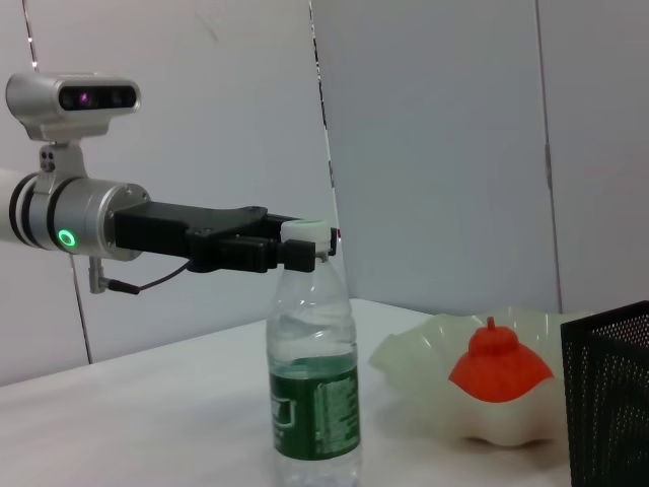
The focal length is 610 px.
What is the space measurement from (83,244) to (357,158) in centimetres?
55.9

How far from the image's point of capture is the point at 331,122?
3.159 ft

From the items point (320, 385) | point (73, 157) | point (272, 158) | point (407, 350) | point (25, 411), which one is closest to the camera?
point (320, 385)

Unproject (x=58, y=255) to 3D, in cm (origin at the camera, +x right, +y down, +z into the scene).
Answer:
(-35.4, 1.4, 80.3)

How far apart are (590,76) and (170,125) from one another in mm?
536

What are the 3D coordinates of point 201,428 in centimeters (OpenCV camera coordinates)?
(-11.5, 16.3, 54.6)

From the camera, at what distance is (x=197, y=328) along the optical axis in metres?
0.894

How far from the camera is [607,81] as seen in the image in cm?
58.2

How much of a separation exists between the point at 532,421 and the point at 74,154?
0.366 m

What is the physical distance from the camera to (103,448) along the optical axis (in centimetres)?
53.0

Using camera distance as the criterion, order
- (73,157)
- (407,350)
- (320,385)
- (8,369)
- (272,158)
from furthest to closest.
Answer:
(272,158) > (8,369) > (407,350) > (73,157) > (320,385)

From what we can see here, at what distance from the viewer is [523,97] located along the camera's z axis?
66.6cm

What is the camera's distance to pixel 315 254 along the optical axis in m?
0.395

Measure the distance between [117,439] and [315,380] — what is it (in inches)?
10.17

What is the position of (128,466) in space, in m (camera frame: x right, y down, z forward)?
(-0.161, 0.176, 0.492)

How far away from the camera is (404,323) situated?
0.810 m

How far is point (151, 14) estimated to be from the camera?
0.829m

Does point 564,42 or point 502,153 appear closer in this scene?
point 564,42

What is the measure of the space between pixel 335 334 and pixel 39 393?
47.7 centimetres

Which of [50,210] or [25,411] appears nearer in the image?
[50,210]

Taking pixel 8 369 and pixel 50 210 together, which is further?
pixel 8 369

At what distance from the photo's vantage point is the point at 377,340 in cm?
75.0

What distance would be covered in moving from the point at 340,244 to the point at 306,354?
61.9 cm
